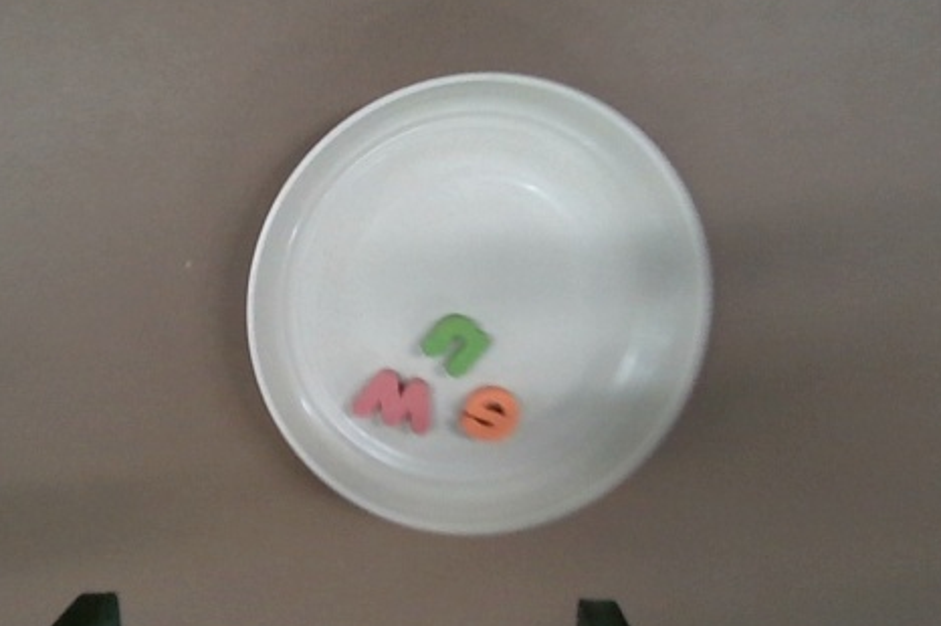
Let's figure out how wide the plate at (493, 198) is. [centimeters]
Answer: Maybe 19.7 centimeters.
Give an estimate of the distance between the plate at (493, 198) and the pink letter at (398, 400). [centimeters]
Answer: The distance is about 9.9 centimeters.
